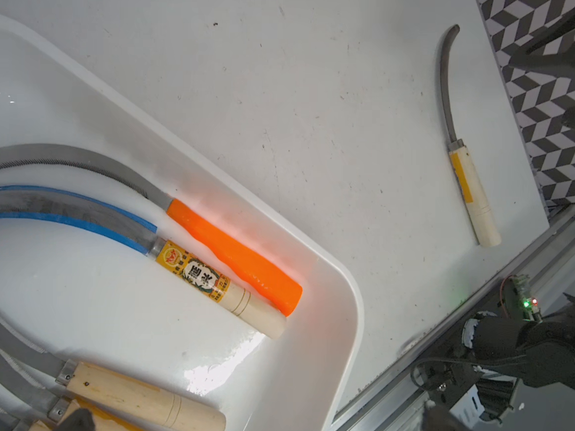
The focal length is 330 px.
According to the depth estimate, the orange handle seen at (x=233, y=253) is twenty-nine centimetres from the camera.
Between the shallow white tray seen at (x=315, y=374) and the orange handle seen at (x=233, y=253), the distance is twelve centimetres.
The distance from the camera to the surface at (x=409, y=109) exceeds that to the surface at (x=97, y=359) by twenty-one centimetres.
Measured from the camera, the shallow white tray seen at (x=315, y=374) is twenty-nine centimetres away.
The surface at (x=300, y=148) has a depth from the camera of thirty-six centimetres.
